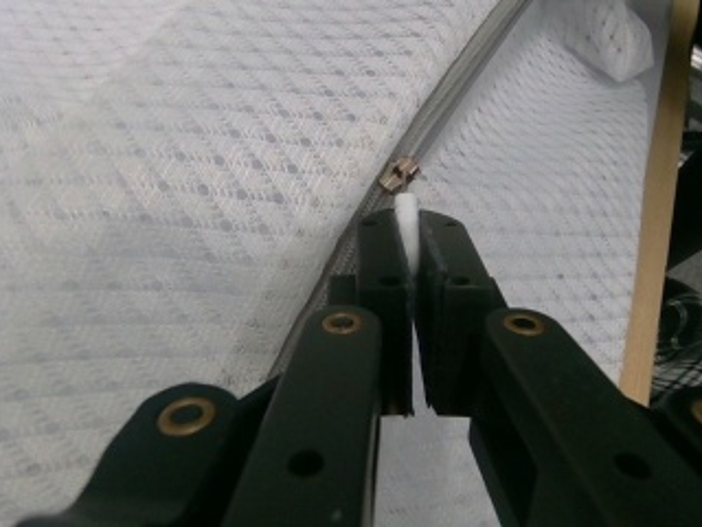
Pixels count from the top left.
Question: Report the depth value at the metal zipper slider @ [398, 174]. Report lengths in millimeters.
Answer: 163 mm

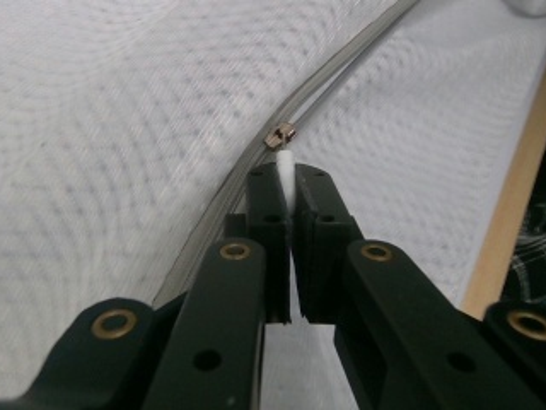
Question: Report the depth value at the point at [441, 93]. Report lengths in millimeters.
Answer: 216 mm

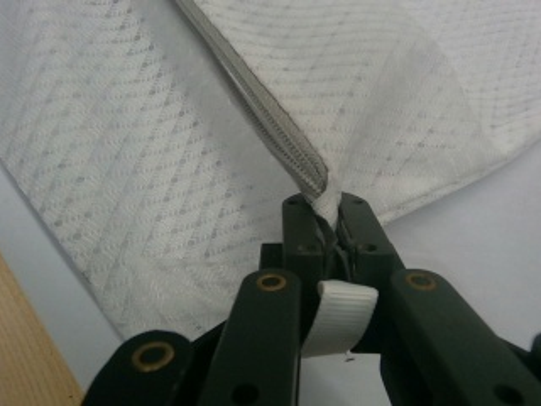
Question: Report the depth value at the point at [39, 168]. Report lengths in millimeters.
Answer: 150 mm

